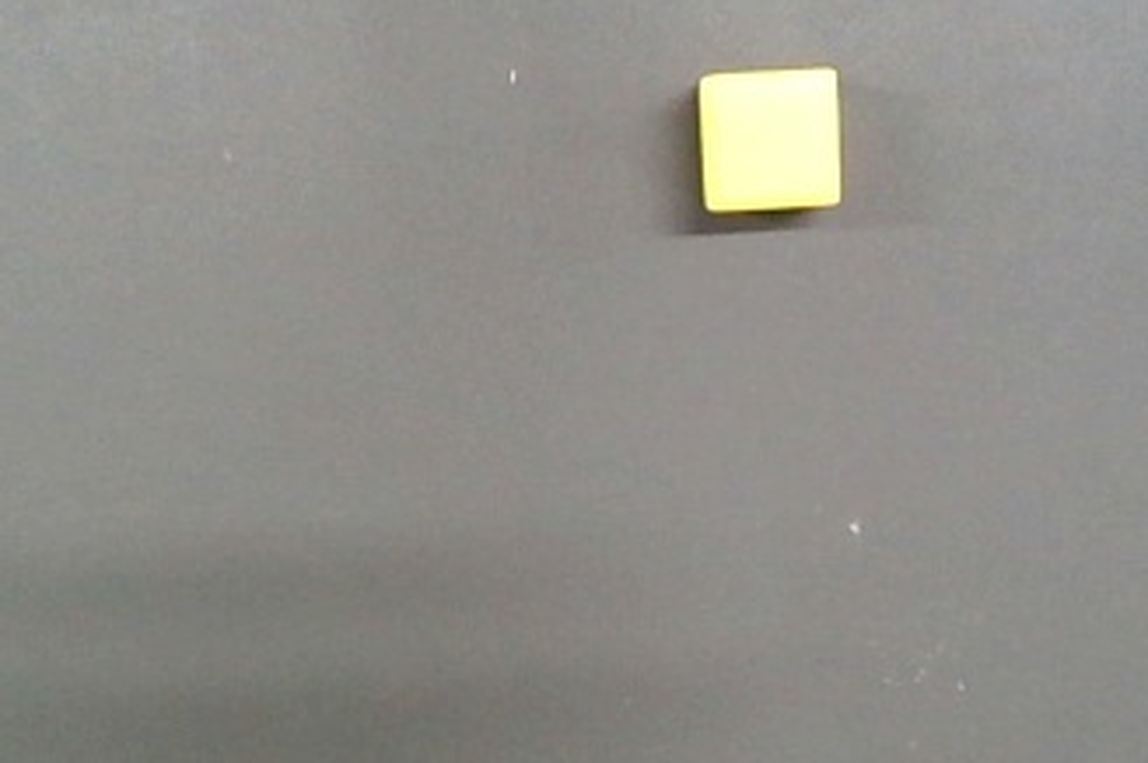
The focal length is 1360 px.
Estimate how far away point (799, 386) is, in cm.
56.6
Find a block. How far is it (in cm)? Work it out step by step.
Position in the image: (771, 141)
Edge pixels: (768, 71), (768, 218)
Apparent size = 218 - 71 = 147 px
True size ≈ 5.4 cm
Distance from the camera = focal length × true size / apparent size = 1360 × 5.4 / 147 = 50.0 cm
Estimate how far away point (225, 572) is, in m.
0.587
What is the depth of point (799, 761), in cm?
59.6
